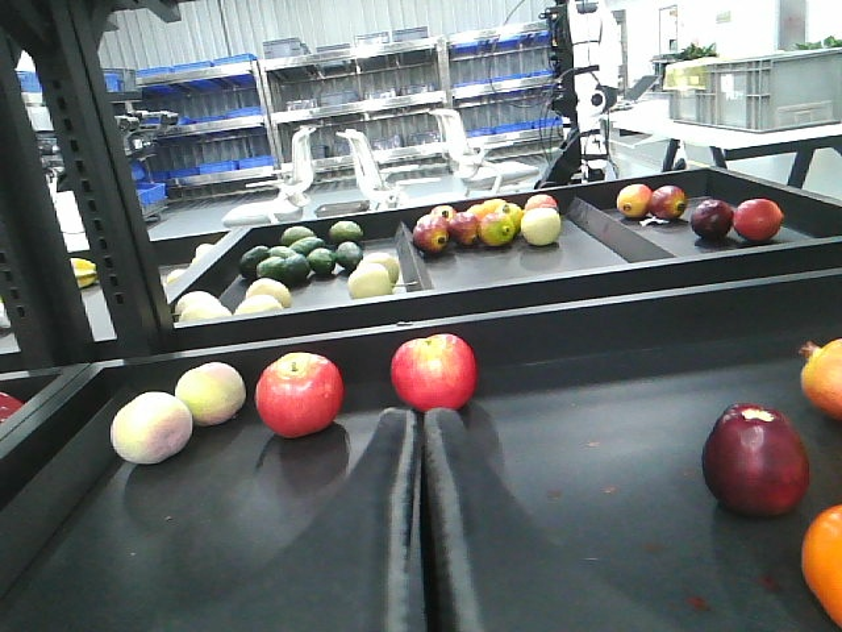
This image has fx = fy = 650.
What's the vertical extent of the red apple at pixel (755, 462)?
3 inches
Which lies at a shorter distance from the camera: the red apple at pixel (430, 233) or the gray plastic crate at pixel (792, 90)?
The red apple
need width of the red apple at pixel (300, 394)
4 inches
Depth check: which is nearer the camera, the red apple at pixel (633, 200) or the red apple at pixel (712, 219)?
The red apple at pixel (712, 219)
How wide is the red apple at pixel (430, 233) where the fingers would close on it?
3 inches
